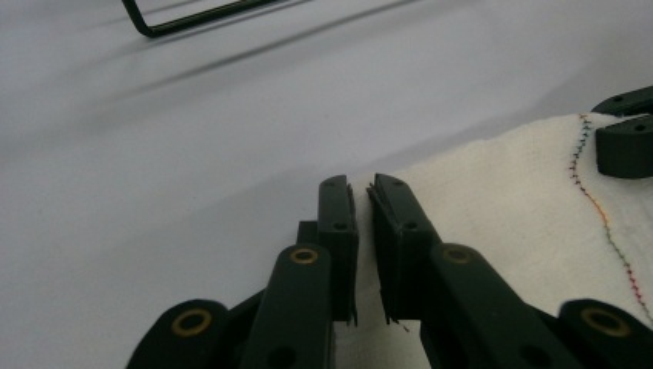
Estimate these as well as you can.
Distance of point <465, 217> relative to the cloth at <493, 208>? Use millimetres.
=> approx 10 millimetres
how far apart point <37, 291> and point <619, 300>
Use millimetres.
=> Just about 170 millimetres.
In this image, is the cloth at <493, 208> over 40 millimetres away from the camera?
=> yes
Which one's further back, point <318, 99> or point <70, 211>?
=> Point <318, 99> lies farther out.
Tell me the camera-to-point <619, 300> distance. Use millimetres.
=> 98 millimetres from the camera.
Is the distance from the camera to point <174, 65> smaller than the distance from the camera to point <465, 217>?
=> no
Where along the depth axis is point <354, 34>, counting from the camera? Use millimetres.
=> It's roughly 154 millimetres from the lens.
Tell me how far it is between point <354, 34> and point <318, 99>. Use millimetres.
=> About 42 millimetres.
